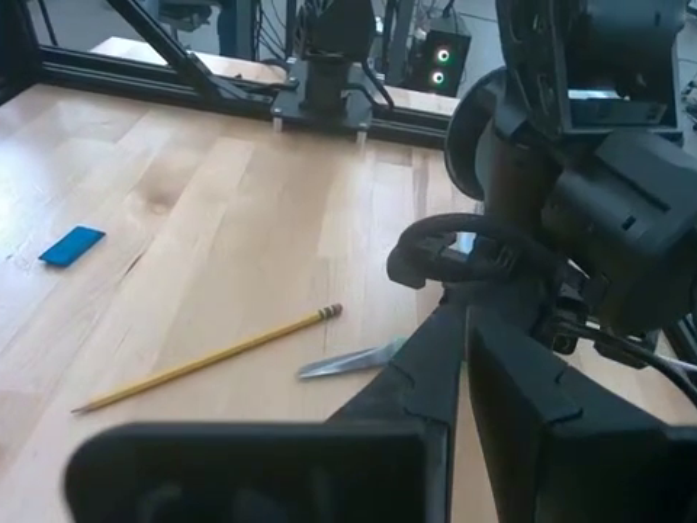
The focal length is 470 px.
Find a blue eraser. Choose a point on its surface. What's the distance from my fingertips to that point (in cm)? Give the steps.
Where the fingertips would meet: pixel (458, 338), depth ≈ 10.9 cm
Blue eraser: pixel (80, 240), depth ≈ 38.6 cm
Ahead = object depth - fingertip depth = 38.6 - 10.9 = 27.7 cm
Right of the fingertips ≈ -28.6 cm
Down from the fingertips ≈ -3.3 cm
Straight-line distance = √(ahead² + right² + down²) = √(27.7² + (-28.6)² + (-3.3)²) = 40.0 cm
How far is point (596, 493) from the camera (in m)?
0.04
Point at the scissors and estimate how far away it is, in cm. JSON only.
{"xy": [371, 358], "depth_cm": 35.7}
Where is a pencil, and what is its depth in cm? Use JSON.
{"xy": [331, 311], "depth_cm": 38.0}
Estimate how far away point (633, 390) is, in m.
0.38
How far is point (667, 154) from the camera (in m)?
0.20
